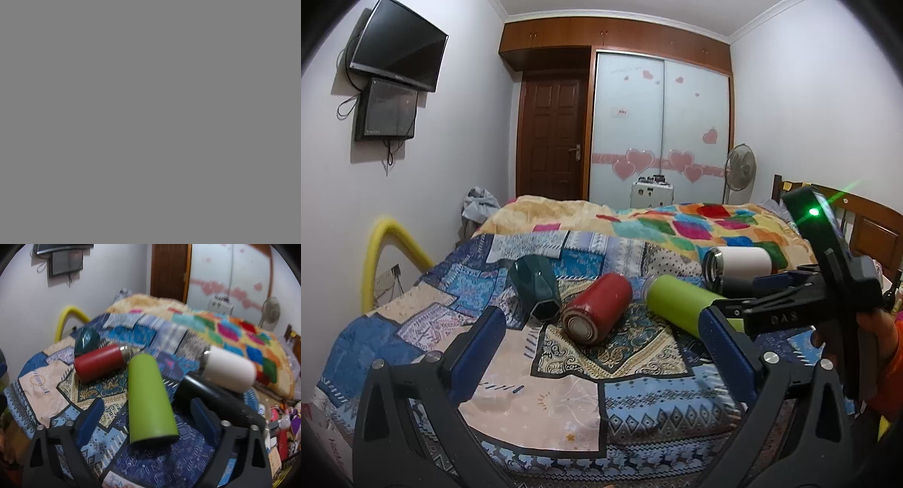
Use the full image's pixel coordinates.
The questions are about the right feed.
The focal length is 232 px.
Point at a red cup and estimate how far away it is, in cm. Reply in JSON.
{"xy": [596, 309], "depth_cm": 25.6}
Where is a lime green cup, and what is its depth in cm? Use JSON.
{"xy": [681, 306], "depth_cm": 27.8}
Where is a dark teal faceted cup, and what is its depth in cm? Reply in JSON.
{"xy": [534, 287], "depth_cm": 30.1}
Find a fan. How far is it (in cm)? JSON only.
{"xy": [739, 169], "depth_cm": 163.7}
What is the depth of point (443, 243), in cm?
136.3
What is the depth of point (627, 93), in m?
1.910
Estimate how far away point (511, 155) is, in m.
2.615
